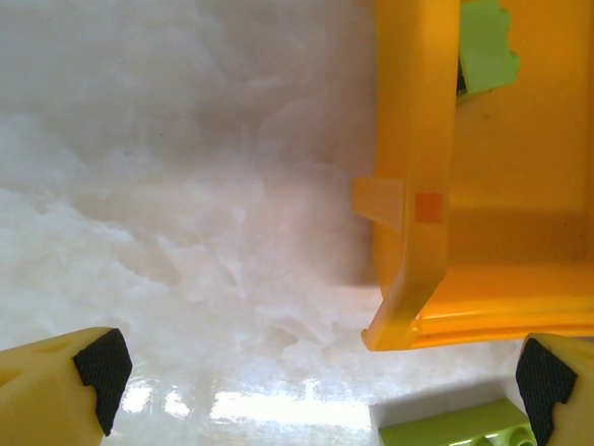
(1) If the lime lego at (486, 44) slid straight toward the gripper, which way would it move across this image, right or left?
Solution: left
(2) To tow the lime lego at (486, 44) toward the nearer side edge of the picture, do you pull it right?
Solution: yes
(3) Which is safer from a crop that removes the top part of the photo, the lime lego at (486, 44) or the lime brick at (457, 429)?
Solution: the lime brick
